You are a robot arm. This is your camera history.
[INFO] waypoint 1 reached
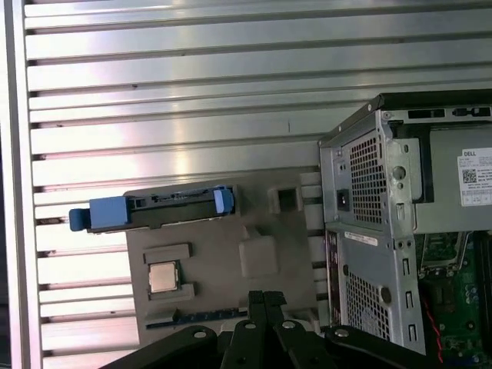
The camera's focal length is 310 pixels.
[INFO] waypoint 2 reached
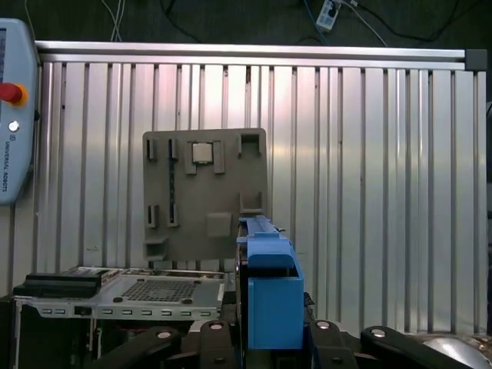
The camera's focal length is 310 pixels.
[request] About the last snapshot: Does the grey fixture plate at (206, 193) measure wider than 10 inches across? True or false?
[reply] False
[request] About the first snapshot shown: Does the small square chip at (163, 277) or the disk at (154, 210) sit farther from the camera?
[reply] The small square chip
